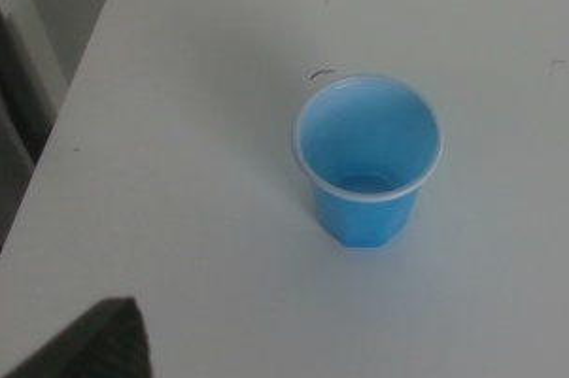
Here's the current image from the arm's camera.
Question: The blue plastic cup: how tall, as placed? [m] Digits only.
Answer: 0.080

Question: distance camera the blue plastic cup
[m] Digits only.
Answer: 0.460

